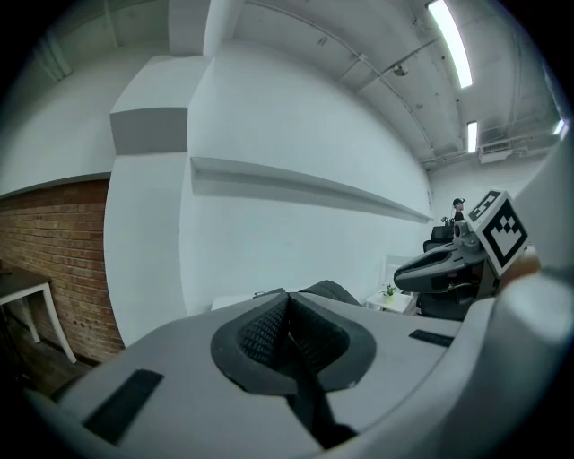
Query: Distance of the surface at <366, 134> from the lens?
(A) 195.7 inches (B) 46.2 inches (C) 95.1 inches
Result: B
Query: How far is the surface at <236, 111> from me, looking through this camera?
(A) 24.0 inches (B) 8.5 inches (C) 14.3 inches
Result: A
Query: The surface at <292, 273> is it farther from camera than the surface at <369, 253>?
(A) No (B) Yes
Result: A
